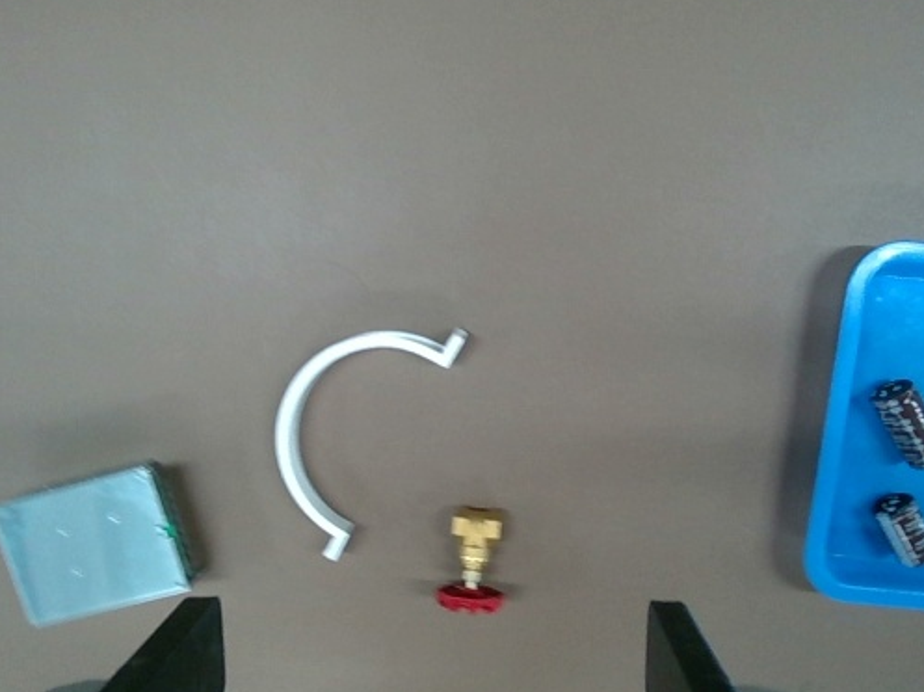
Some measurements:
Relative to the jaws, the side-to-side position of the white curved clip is 0.132 m left.
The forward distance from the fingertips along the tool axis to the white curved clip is 0.372 m.
